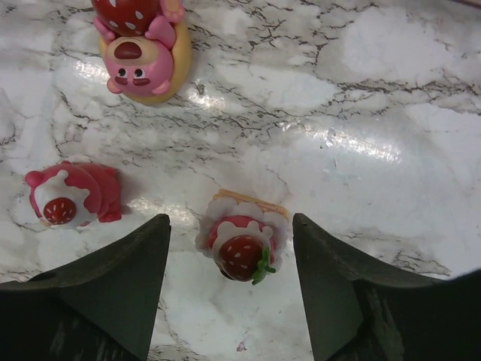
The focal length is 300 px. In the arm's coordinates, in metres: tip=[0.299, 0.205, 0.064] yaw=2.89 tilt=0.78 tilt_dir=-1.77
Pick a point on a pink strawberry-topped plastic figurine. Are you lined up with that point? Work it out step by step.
Pink strawberry-topped plastic figurine: pixel (243, 233)
Spot straight below the gripper: (230, 220)
Offset right in the image ≈ 0.007 m
Offset up in the image ≈ -0.004 m
Image right, in the arm's axes = (cos(yaw), sin(yaw)) = (cos(2.89), sin(2.89)) = (-0.969, 0.249)
Image up, in the arm's axes = (-sin(yaw), cos(yaw)) = (-0.249, -0.969)
Move = offset right × image right + offset up × image up = 0.007 × (-0.969, 0.249) + (-0.004) × (-0.249, -0.969) = (-0.006, 0.006) m
Goal = tip + move = (0.299, 0.205) + (-0.006, 0.006) = (0.293, 0.211) m
Distance to move = √((-0.006)² + 0.006²) = 0.008 m
Lined up (within 0.02 m)? 0.008 < 0.02, so yes
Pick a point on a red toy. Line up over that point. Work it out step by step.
Red toy: pixel (72, 195)
Spot straight below the gripper: (230, 220)
Offset right in the image ≈ -0.079 m
Offset up in the image ≈ 0.014 m
Image right, in the arm's axes = (cos(yaw), sin(yaw)) = (cos(2.89), sin(2.89)) = (-0.969, 0.249)
Image up, in the arm's axes = (-sin(yaw), cos(yaw)) = (-0.249, -0.969)
Move = offset right × image right + offset up × image up = -0.079 × (-0.969, 0.249) + 0.014 × (-0.249, -0.969) = (0.073, -0.033) m
Goal = tip + move = (0.299, 0.205) + (0.073, -0.033) = (0.372, 0.172) m
Distance to move = √(0.073² + (-0.033)²) = 0.080 m
Already lined up (within 0.02 m)? 0.080 ≥ 0.02, so no
